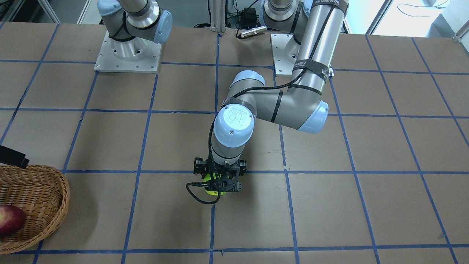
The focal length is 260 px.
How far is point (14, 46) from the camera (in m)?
1.09
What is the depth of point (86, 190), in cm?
80.3
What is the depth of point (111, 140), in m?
0.90
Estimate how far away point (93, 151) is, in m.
0.87
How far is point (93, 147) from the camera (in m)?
0.88
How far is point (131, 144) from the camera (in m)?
0.89
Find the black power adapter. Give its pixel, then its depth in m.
(248, 16), 2.238 m
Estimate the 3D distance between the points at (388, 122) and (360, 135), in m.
0.14
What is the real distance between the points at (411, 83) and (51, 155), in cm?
142.1
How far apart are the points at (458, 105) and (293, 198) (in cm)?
82.4
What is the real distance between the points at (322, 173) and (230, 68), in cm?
56.6
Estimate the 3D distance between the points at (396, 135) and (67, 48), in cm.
138.4
